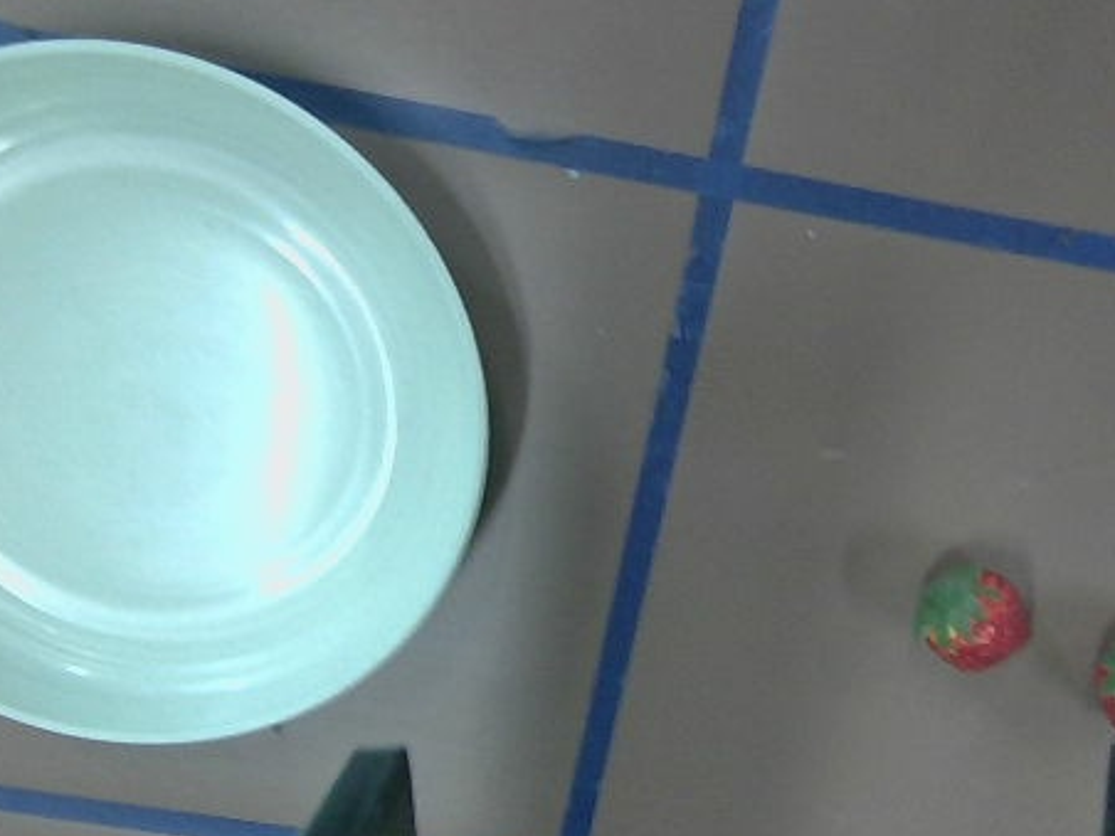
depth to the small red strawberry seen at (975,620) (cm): 33.8
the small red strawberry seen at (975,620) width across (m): 0.031
